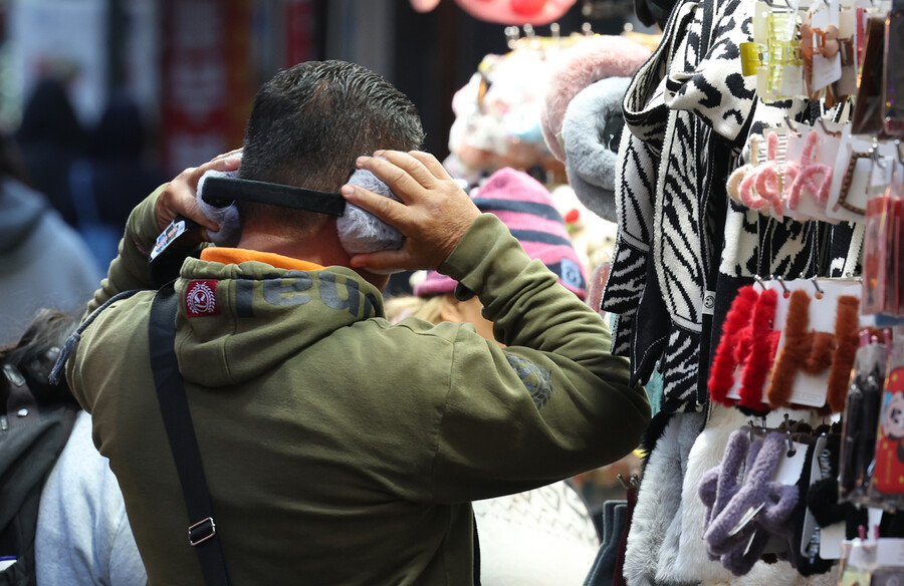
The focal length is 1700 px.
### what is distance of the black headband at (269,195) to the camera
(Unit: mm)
The camera is 1641 millimeters from the black headband at (269,195).

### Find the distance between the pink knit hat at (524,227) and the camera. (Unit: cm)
I'd say 243.5 centimeters.

